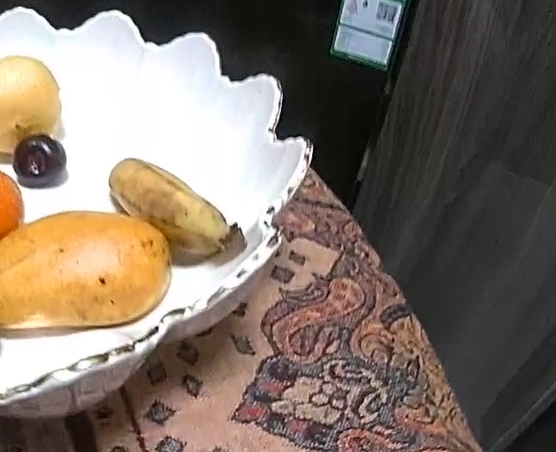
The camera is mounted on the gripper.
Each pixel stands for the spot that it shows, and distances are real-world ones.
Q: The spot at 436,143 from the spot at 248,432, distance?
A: 31.3 cm
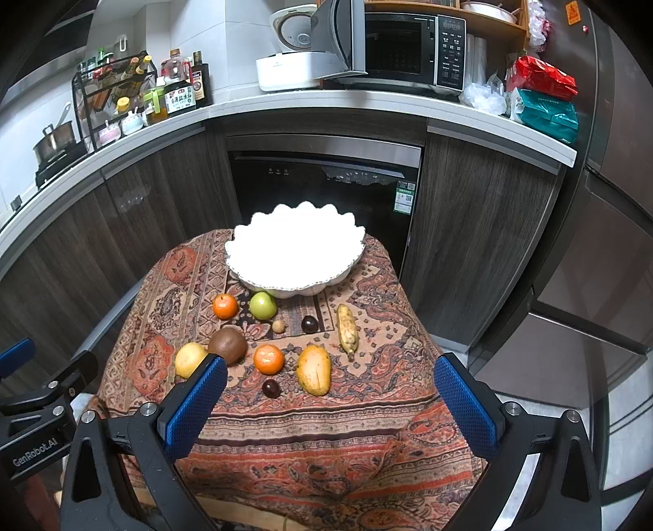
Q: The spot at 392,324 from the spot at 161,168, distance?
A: 70.9 cm
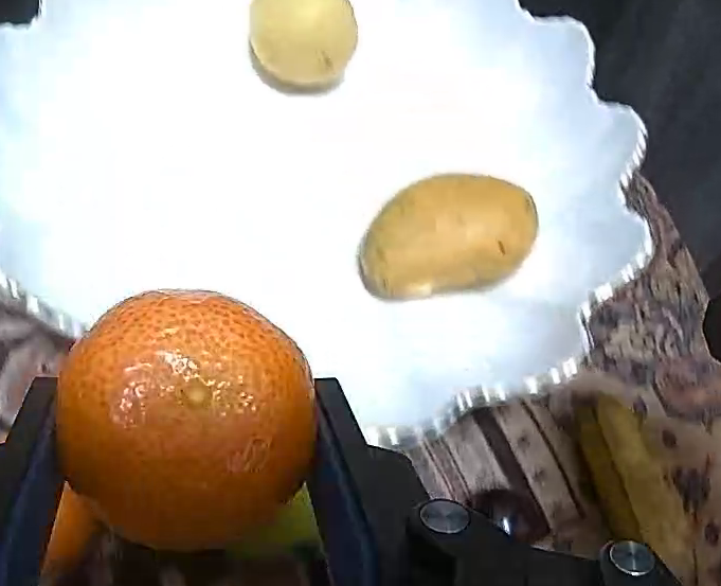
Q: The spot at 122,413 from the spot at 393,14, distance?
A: 29.5 cm
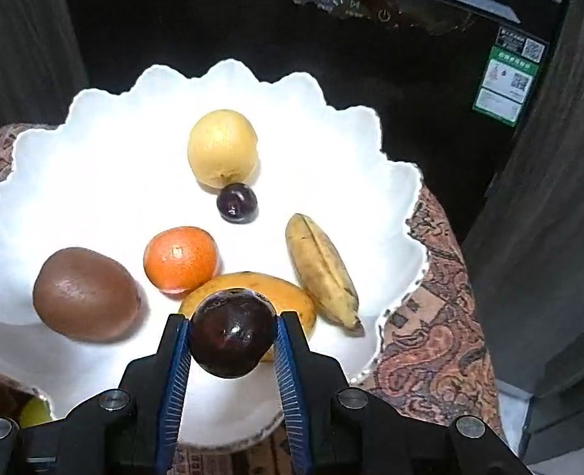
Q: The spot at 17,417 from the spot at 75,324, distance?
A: 8.3 cm
